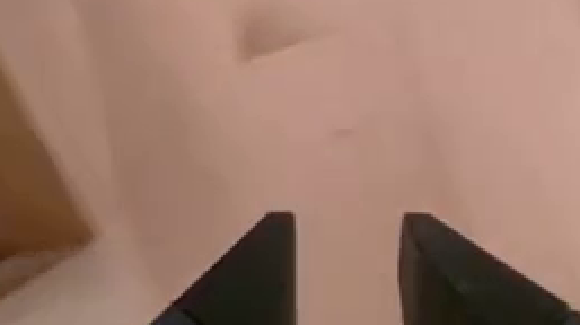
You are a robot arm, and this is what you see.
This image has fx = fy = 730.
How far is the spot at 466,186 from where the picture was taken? 20.2 cm.
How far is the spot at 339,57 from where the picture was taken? 20.9 cm.
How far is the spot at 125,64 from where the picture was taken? 22.1 cm.
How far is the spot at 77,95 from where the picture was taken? 22.3 cm.
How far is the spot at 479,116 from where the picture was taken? 20.2 cm.
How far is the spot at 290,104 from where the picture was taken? 21.1 cm.
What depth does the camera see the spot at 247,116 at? 21.3 cm.
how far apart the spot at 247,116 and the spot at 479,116 6.5 cm.
